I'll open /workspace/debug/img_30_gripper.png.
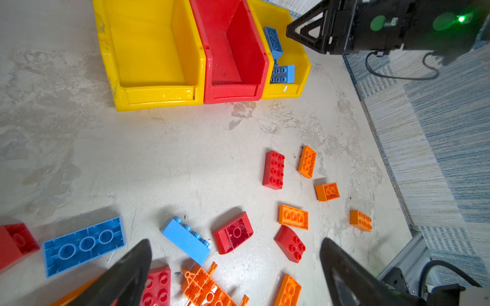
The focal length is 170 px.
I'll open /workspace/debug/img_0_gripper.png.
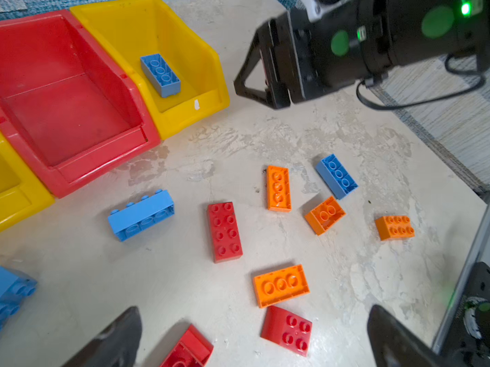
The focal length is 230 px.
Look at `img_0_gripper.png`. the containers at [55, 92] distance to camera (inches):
12
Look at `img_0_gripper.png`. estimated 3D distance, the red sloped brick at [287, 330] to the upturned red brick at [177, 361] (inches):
4
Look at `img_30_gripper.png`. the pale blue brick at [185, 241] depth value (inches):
8
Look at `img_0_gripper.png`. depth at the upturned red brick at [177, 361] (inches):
8
